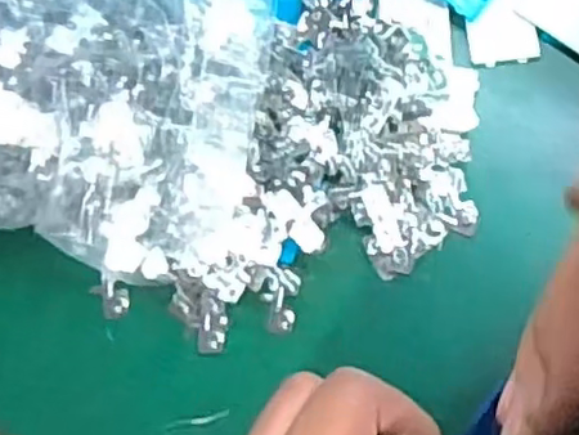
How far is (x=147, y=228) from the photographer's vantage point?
361 mm

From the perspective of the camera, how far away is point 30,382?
0.369 meters

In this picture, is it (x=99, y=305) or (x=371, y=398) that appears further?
(x=99, y=305)

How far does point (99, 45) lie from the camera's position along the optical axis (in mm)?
365

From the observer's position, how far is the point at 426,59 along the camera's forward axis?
0.373 m

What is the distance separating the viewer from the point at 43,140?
366mm

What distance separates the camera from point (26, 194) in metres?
0.362

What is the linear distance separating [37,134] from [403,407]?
0.207 metres

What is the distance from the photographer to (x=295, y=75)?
370mm

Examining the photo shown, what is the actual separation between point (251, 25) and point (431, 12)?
3.40 inches

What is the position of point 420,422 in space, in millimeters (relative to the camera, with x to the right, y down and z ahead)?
(39, 60, 244)

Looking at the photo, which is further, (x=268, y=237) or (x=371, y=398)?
(x=268, y=237)

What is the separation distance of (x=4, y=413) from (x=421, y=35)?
243 mm

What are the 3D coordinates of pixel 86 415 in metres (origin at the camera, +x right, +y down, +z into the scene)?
(-0.081, 0.080, 0.361)

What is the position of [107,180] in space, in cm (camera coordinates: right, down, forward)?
(-7.6, -1.6, 36.3)

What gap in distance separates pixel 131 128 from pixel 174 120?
18mm

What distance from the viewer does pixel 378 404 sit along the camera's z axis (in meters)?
0.240

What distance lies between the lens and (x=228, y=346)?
35.9cm

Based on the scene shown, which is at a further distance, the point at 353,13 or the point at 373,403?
the point at 353,13

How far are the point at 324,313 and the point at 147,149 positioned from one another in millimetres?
104

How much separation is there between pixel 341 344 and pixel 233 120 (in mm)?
108
